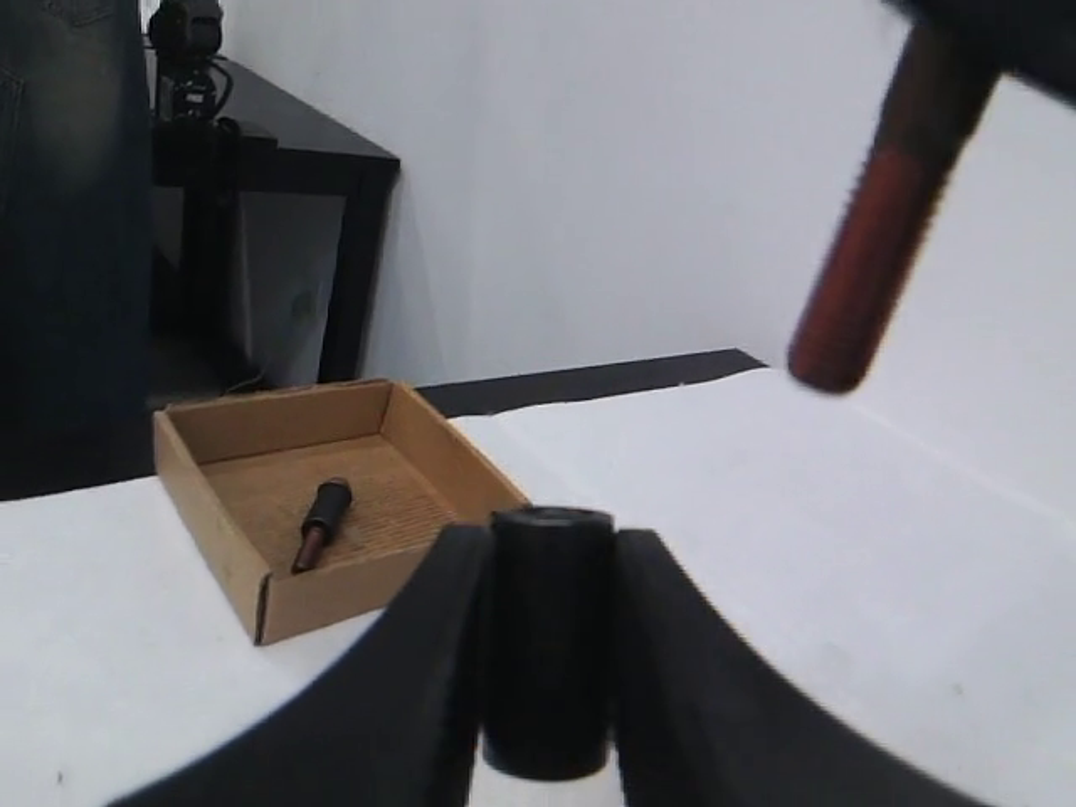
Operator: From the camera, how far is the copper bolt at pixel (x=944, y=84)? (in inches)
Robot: Roughly 3.0 in from the viewpoint.
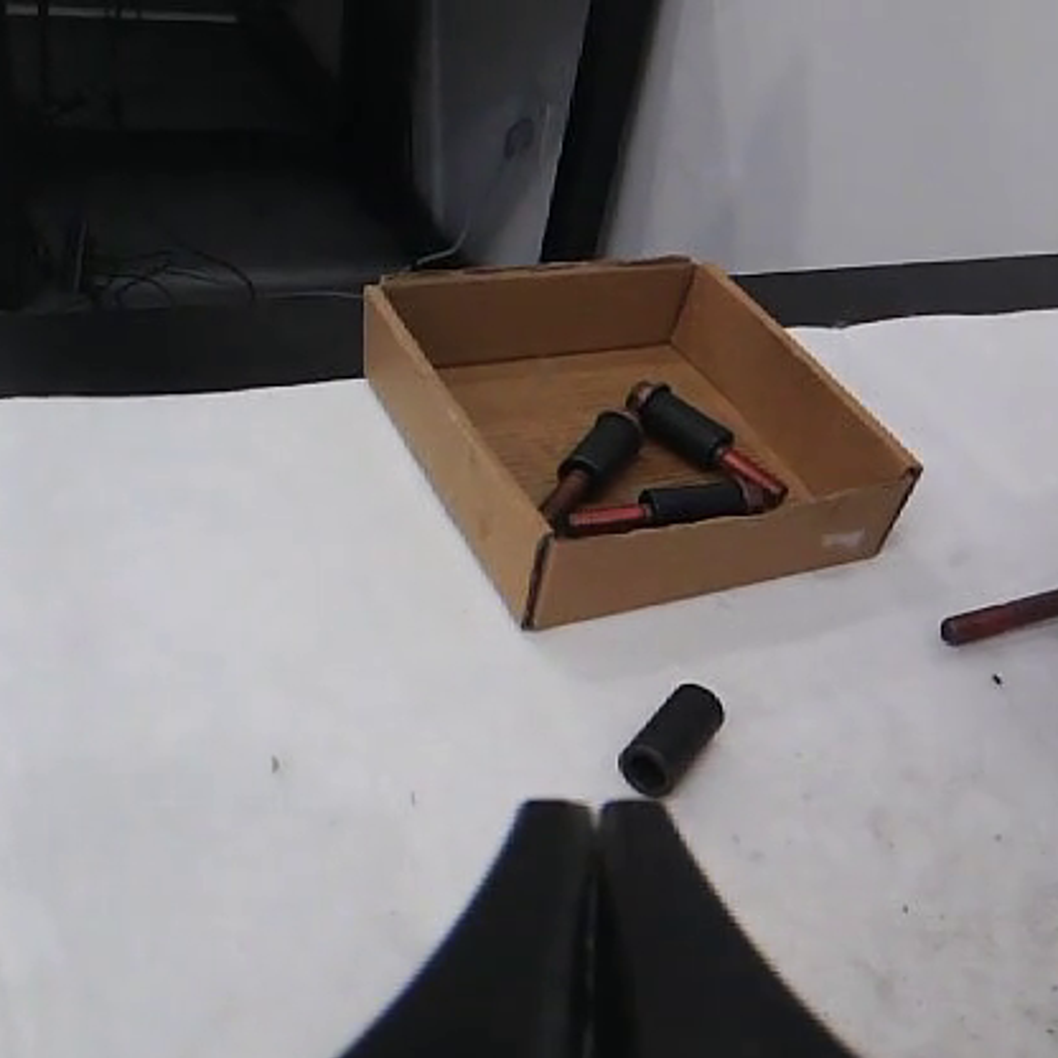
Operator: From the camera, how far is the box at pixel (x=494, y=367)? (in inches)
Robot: Roughly 20.2 in from the viewpoint.
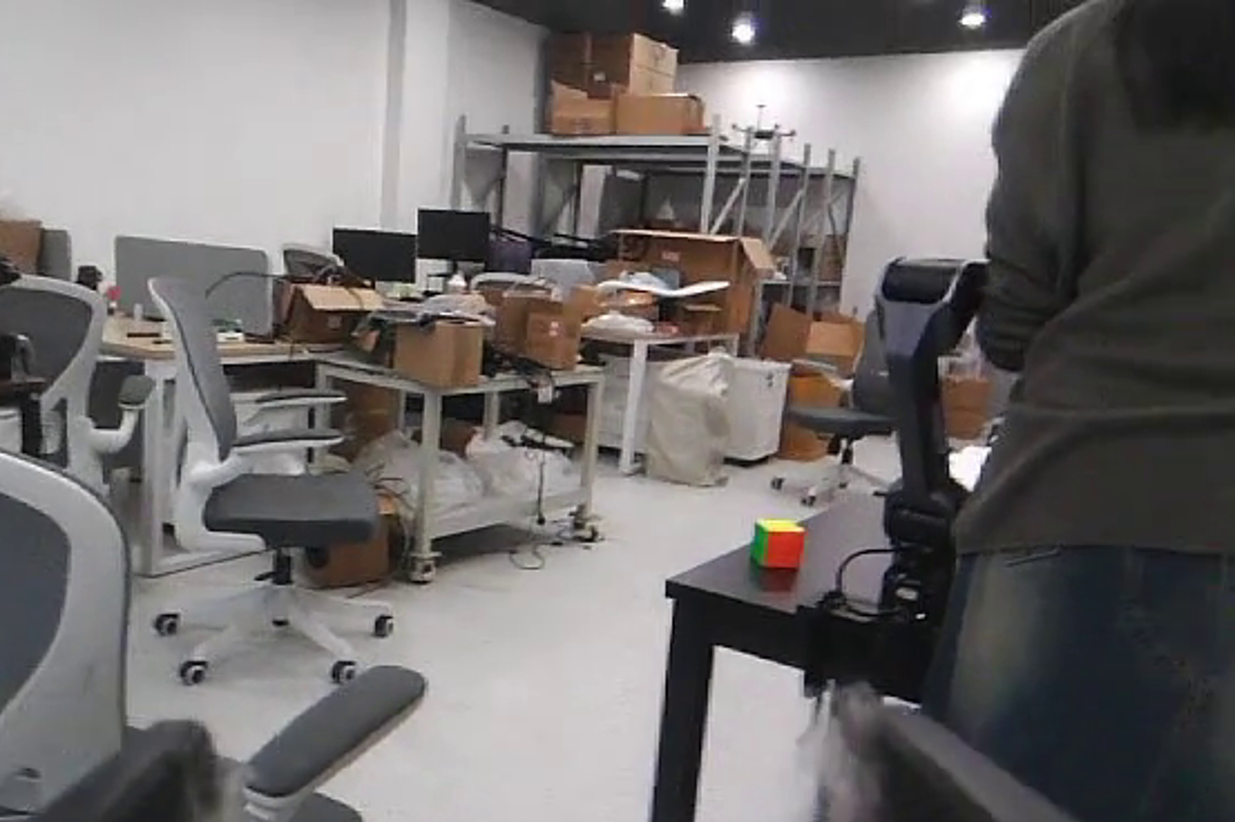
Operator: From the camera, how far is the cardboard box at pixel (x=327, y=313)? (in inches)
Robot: Roughly 141.7 in from the viewpoint.
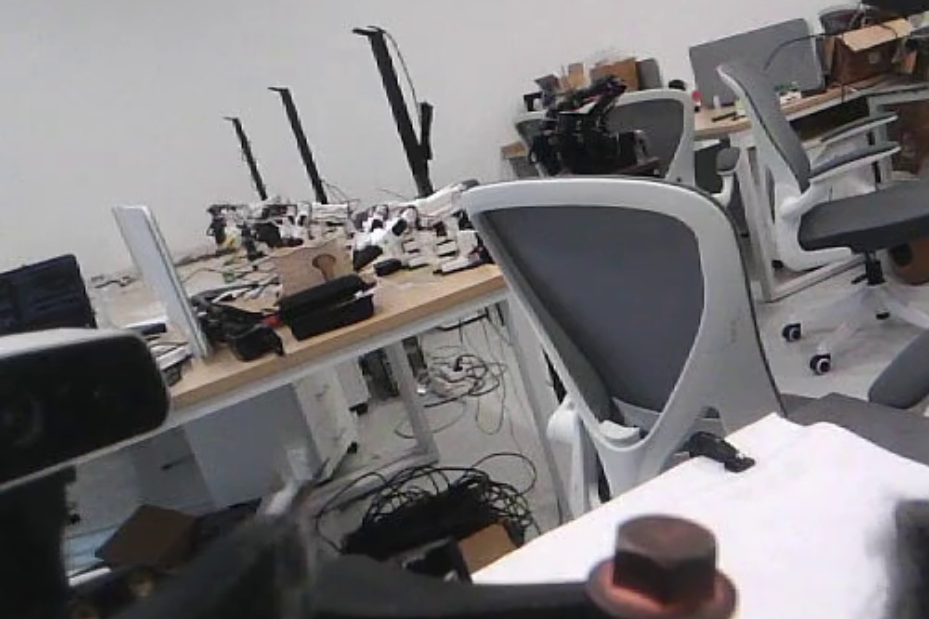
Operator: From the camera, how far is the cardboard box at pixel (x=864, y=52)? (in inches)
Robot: Roughly 133.4 in from the viewpoint.
